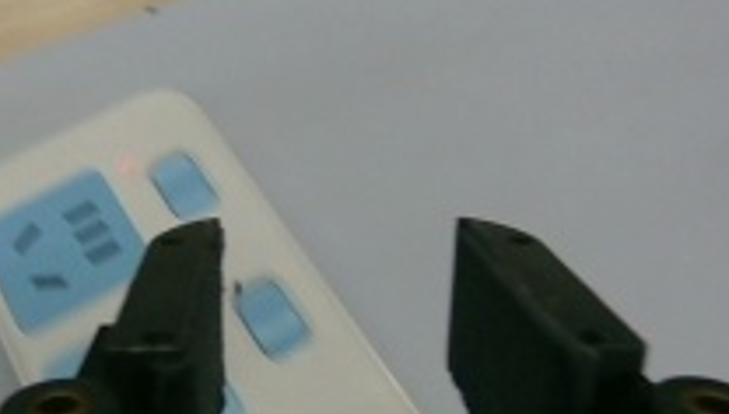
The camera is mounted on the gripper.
[request] Which is closest to the camera between the surface at column 594, row 215 and the power strip at column 64, row 180? Tell me briefly.
[reply] The power strip at column 64, row 180, by the look of it.
[request] Which is closest to the camera between the surface at column 415, row 208 and the surface at column 127, row 240? Tell me briefly.
[reply] The surface at column 127, row 240, by the look of it.
[request] Which is closest to the camera between the surface at column 373, row 373 and the surface at column 117, row 82? Tell me briefly.
[reply] The surface at column 373, row 373, by the look of it.
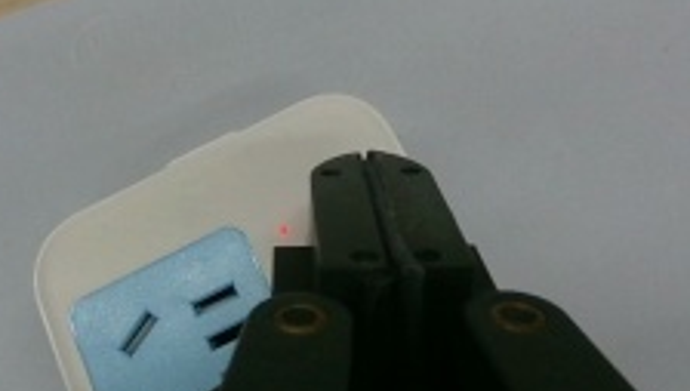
[request] Which is closest to the camera between the blue socket at column 180, row 327 and the surface at column 238, row 355? Tell me briefly.
[reply] The surface at column 238, row 355, by the look of it.
[request] Which is closest to the camera between the surface at column 589, row 386 and the surface at column 663, row 287? Tell me briefly.
[reply] The surface at column 589, row 386, by the look of it.
[request] Which is closest to the camera between the surface at column 109, row 115 and the surface at column 47, row 260? Tell me briefly.
[reply] The surface at column 47, row 260, by the look of it.
